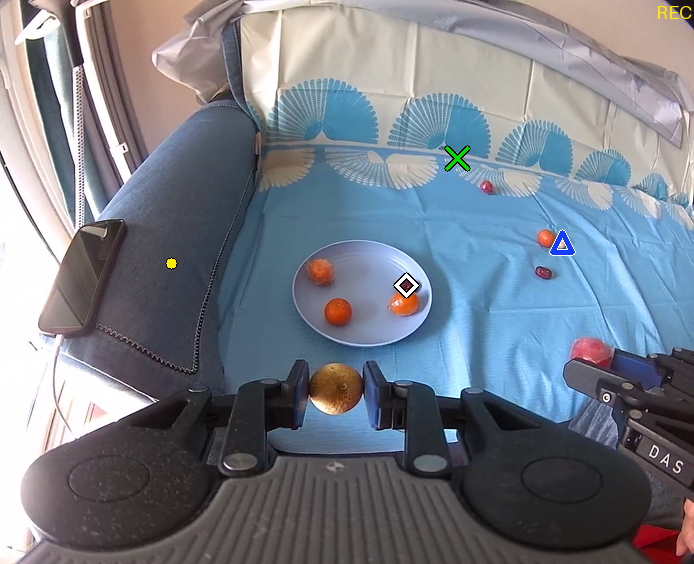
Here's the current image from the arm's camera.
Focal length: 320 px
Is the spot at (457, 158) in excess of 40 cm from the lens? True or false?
true
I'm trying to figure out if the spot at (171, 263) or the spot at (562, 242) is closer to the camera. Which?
the spot at (171, 263)
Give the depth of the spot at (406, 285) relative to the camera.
roughly 46.7 cm
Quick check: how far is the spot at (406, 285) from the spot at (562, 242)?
roughly 38.4 cm
